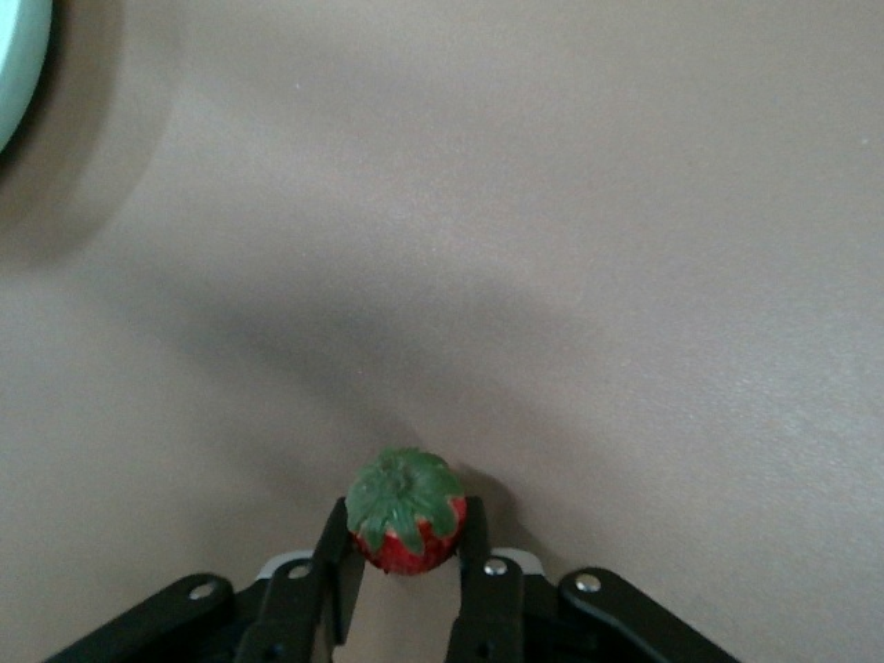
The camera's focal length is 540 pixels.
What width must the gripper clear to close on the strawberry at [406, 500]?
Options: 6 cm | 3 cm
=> 3 cm
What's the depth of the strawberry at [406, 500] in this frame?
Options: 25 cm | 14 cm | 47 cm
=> 14 cm
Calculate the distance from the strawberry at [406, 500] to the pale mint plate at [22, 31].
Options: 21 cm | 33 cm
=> 21 cm
